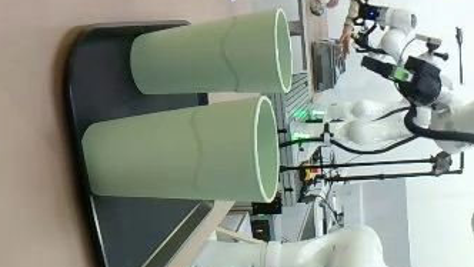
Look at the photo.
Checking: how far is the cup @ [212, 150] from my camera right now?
0.379m
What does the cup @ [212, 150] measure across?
0.072m
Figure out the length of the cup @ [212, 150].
0.166m
